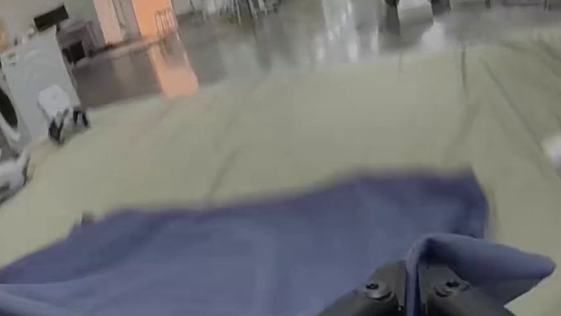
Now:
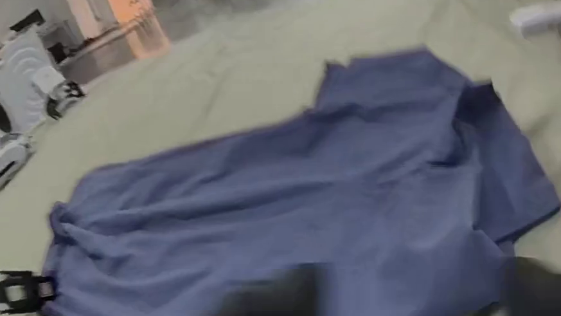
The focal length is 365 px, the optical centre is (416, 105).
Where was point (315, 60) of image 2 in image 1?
[333, 161]
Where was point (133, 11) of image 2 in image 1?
[158, 25]
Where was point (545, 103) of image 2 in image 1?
out of view
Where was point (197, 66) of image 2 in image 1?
[206, 131]
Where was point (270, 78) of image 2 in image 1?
[280, 173]
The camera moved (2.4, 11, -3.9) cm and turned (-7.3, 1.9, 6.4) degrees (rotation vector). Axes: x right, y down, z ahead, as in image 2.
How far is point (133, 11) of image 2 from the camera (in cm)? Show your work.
Same point in image 1: (158, 25)
Lens distortion: too large to triangulate
Estimated depth ~ 562.8 cm
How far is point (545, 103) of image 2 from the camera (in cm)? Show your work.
Same point in image 1: out of view, so can't triangulate
Estimated depth ~ 38.6 cm
